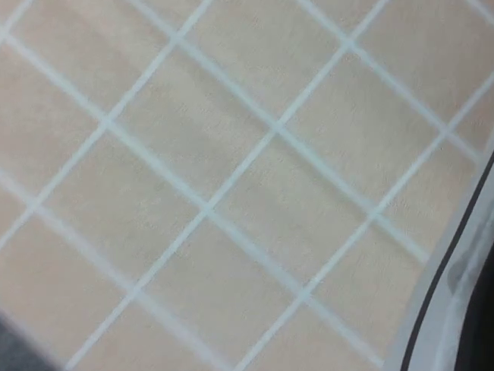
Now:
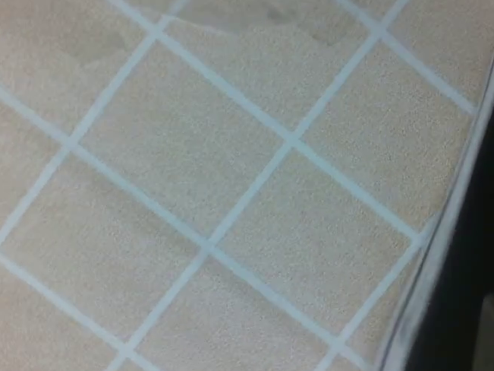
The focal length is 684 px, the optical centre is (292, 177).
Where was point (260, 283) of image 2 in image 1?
[317, 157]
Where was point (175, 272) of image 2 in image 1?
[251, 145]
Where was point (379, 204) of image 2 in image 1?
[416, 99]
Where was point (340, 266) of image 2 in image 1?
[382, 147]
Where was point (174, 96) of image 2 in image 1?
[258, 3]
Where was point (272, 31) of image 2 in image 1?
out of view
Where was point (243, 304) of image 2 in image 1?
[303, 173]
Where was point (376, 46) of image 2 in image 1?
out of view
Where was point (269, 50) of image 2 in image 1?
out of view
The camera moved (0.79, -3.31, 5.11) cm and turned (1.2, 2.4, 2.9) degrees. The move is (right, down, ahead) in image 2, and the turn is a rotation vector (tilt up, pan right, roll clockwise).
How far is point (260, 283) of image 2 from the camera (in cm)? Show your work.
Match in image 1: (317, 157)
Lens distortion: small
With the camera's turn undone = (317, 157) rotated by (-1.2, -2.4, -2.9) degrees = (288, 171)
Shift in y = 171 − 283 = -112 px
Pixels from centre = 171 − 177 = -6 px
Depth = (focal length × move down − pixels from centre × move ahead) / shift = (684 × (-3.31) − (-6) × 5.11) / (-112) = (-2264.04 − (-30.66)) / (-112) = -2233.38 / (-112) = 19.9 cm
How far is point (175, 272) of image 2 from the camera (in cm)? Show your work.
Match in image 1: (251, 145)
Lens distortion: small
With the camera's turn undone = (251, 145) rotated by (-1.2, -2.4, -2.9) degrees = (221, 162)
Shift in y = 162 − 272 = -110 px
Pixels from centre = 162 − 177 = -15 px
Depth = (focal length × move down − pixels from centre × move ahead) / shift = (684 × (-3.31) − (-15) × 5.11) / (-110) = (-2264.04 − (-76.65)) / (-110) = -2187.39 / (-110) = 19.9 cm
